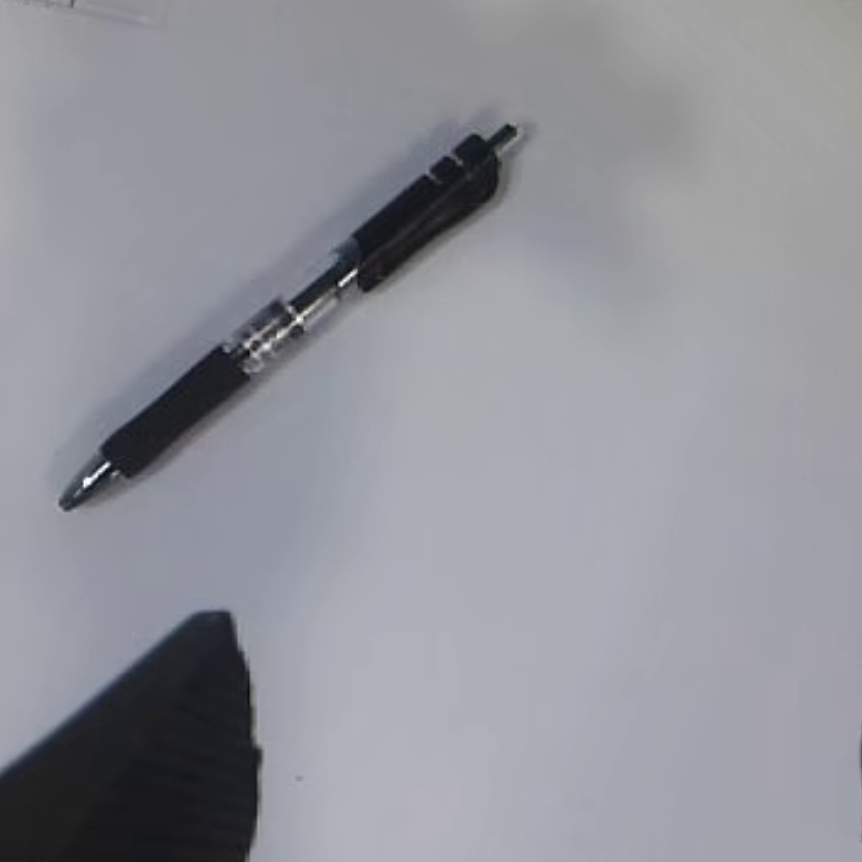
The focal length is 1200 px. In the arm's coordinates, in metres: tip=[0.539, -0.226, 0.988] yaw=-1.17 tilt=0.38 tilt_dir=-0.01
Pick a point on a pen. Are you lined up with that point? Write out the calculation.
Pen: at (461, 184)
Spot straight below the gripper: (423, 424)
Gap right in the picture ≈ 0.010 m
Gap up in the picture ≈ 0.063 m
Picture right, in the arm's axes = (cos(yaw), sin(yaw)) = (cos(-1.17), sin(-1.17)) = (0.390, -0.921)
Picture up, in the arm's axes = (-sin(yaw), cos(yaw)) = (0.921, 0.390)
Move = gap right · picture right + gap up · picture up = 0.010 · (0.390, -0.921) + 0.063 · (0.921, 0.390) = (0.062, 0.015) m
Target = tip + move = (0.539, -0.226) + (0.062, 0.015) = (0.601, -0.211) m
Distance to move = √(0.062² + 0.015²) = 0.064 m
Lined up (within 0.02 m)? 0.064 ≥ 0.02, so no
